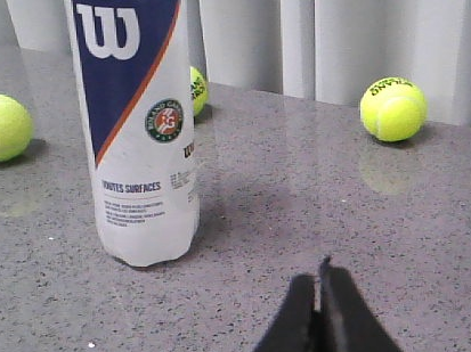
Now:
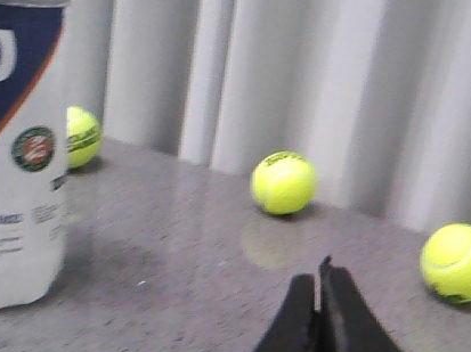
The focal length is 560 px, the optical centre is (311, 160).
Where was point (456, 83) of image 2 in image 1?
out of view
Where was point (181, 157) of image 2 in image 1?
[285, 94]
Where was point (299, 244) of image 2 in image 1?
[419, 171]
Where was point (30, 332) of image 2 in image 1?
[181, 286]
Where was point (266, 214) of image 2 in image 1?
[380, 143]
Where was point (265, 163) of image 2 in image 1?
[370, 92]
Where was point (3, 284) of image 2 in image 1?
[151, 244]
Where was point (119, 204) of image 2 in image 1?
[236, 150]
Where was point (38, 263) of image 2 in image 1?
[177, 222]
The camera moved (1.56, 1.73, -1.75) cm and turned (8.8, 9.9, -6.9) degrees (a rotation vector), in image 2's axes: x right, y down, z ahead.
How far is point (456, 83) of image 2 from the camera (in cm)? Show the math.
Same point in image 1: out of view, so can't triangulate
Depth ≈ 60.5 cm
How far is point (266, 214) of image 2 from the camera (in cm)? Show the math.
Same point in image 1: (380, 143)
Lens distortion: small
Without the rotation = (380, 143) rotated by (-8.8, -9.9, 6.9) degrees = (279, 232)
Disparity in y = 232 − 214 = 18 px
Pixels from centre = 232 − 160 = 72 px
Depth = (focal length × move down − pixels from centre × move ahead) ÷ disparity = (560 × 1.73 − 72 × (-1.75)) ÷ 18 = (968.8 − (-126)) ÷ 18 = 1094.8 ÷ 18 = 60.8 cm
